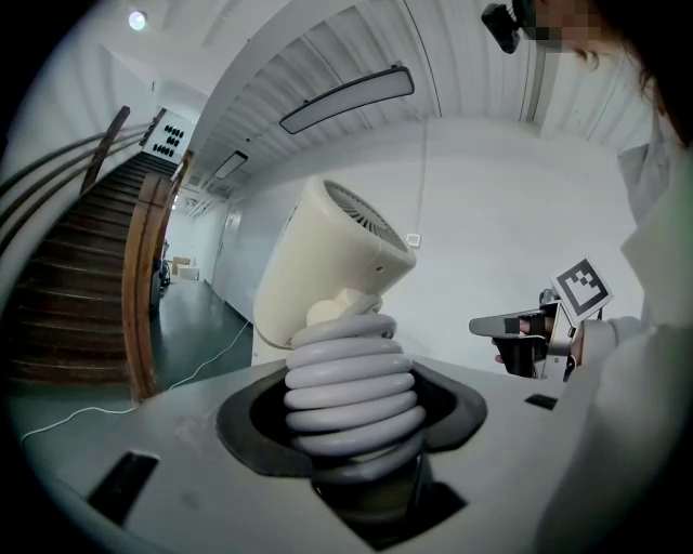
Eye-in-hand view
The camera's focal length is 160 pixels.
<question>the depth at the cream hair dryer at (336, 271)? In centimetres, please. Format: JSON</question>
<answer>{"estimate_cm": 8.3}</answer>
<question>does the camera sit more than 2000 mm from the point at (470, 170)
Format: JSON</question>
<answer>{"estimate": false}</answer>
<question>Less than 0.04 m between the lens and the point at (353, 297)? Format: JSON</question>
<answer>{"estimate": false}</answer>
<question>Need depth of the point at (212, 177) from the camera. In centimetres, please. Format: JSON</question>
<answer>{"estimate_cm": 253.0}</answer>
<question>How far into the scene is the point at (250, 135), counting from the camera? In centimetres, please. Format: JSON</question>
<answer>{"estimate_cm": 162.5}</answer>
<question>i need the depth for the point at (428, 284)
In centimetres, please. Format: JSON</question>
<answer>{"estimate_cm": 98.4}</answer>
